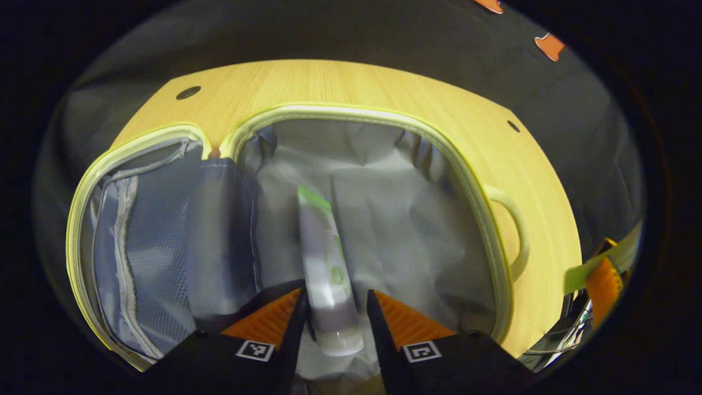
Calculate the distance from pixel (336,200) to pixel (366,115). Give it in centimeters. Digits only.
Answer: 10.0
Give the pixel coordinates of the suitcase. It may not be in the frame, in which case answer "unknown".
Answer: (479,184)
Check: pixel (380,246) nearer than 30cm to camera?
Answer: yes
